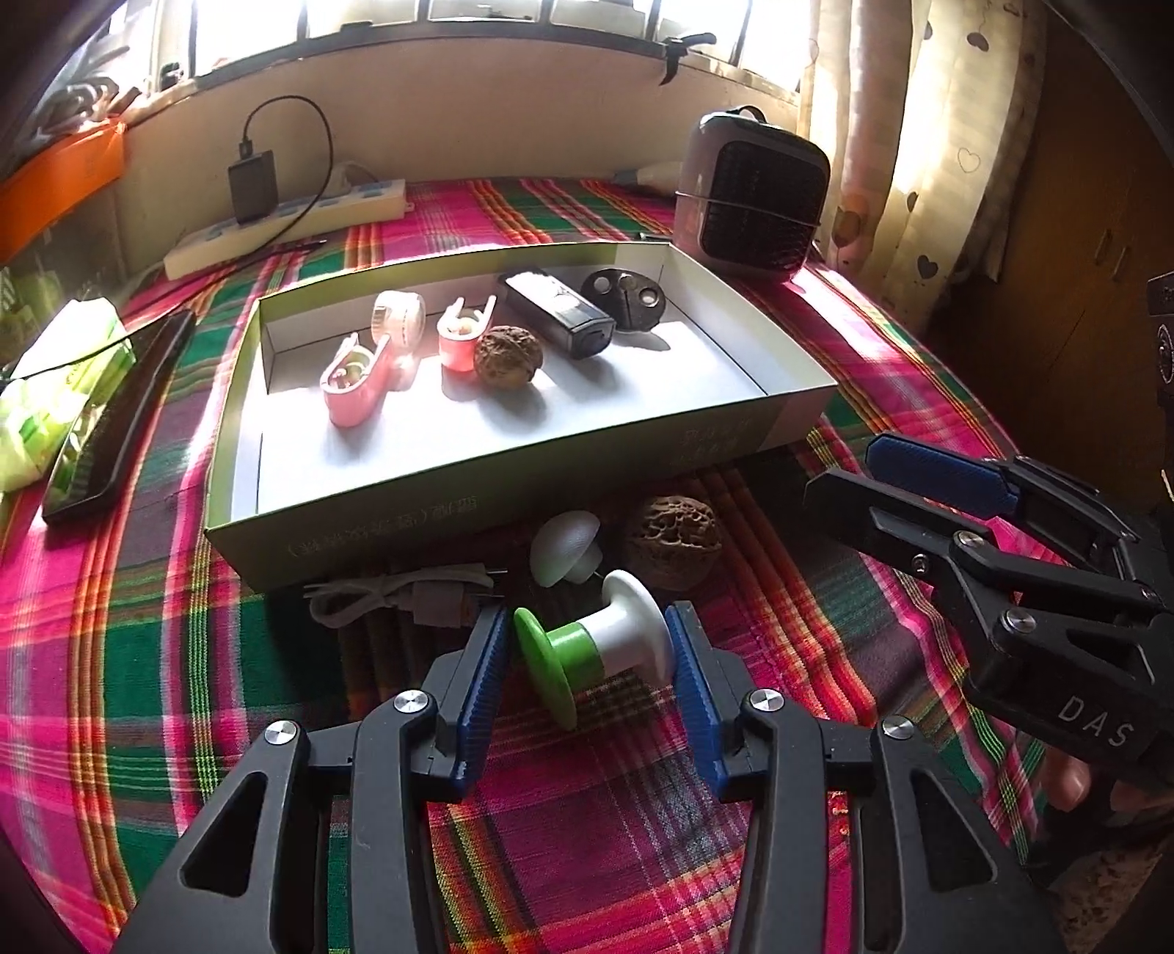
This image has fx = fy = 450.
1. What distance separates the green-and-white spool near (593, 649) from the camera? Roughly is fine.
0.10 meters.
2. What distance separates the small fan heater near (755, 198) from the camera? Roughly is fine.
0.26 meters.
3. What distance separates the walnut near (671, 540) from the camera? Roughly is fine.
0.13 meters.
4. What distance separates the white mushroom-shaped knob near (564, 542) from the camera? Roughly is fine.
0.12 meters.
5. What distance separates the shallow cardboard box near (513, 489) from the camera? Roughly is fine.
0.13 meters.
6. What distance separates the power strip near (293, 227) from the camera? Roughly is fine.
0.29 meters.
